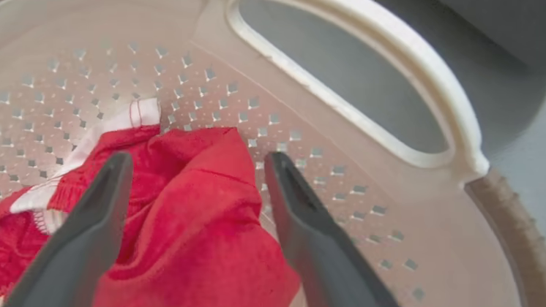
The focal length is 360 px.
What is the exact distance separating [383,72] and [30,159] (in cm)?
29.8

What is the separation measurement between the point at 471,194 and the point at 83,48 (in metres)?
0.17

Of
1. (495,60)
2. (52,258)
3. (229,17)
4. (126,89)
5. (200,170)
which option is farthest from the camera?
(495,60)

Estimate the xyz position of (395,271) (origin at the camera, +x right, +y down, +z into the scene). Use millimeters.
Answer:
(55, 53, 175)

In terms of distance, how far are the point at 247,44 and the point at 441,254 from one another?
113 millimetres

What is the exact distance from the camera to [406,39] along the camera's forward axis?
11.2 cm

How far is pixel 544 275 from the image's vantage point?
12.3 centimetres

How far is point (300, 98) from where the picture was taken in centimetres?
15.3

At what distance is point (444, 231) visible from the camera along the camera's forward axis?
15.1 centimetres

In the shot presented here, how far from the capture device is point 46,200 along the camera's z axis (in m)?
0.18

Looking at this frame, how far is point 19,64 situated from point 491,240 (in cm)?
19.5

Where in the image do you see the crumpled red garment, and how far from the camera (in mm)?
(195, 265), 143 mm

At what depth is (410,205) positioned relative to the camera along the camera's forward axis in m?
0.16

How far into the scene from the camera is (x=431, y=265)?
159 millimetres

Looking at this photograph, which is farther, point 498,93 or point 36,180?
point 498,93

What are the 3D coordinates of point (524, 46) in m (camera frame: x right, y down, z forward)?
(0.191, -0.083, 0.299)

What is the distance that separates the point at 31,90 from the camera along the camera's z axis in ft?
0.49

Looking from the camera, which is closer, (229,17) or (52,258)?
(52,258)
